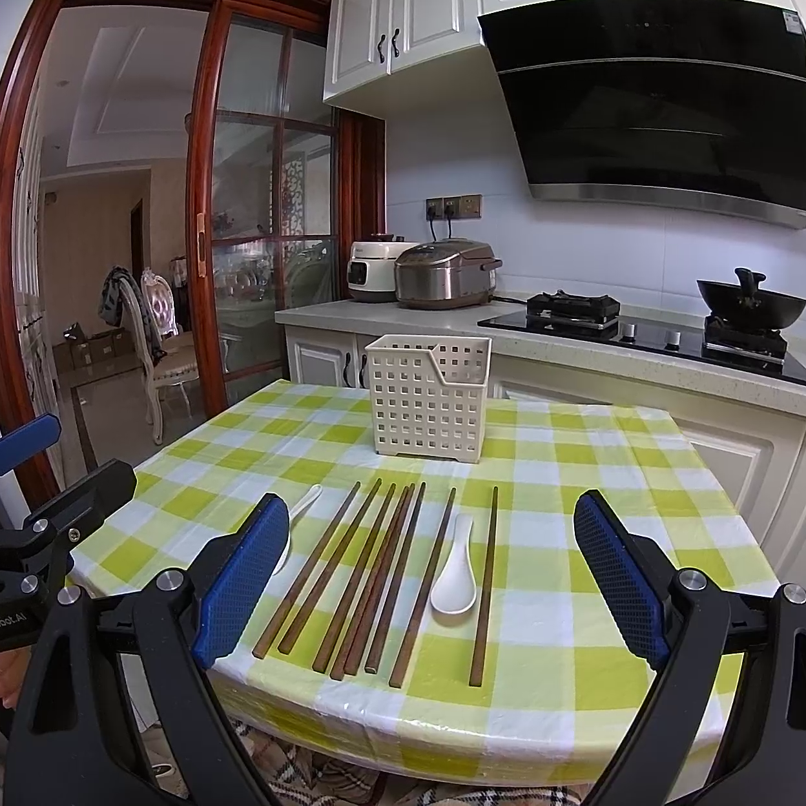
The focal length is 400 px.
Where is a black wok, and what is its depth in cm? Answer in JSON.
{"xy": [743, 305], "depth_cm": 63.6}
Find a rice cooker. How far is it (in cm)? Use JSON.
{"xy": [370, 268], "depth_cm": 133.4}
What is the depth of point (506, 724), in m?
0.183
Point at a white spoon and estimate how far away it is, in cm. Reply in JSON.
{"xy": [453, 594], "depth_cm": 28.7}
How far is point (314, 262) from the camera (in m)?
1.612
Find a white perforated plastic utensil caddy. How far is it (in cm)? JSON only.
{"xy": [427, 384], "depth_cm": 47.9}
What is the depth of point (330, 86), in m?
1.164
